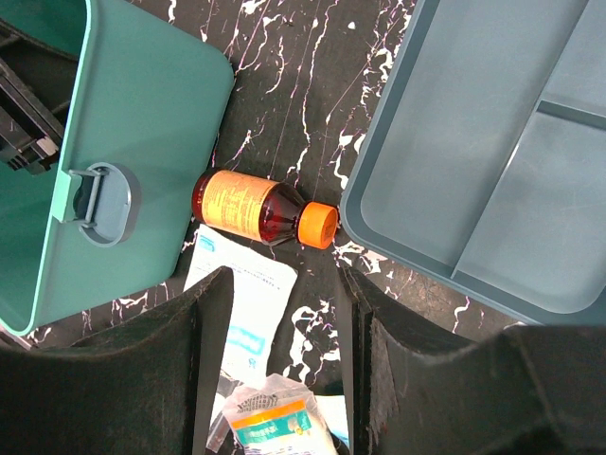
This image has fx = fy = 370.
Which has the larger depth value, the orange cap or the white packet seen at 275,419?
white packet
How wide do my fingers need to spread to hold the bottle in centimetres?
4.0
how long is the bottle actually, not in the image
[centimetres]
10.3
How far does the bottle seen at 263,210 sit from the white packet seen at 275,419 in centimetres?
16.4
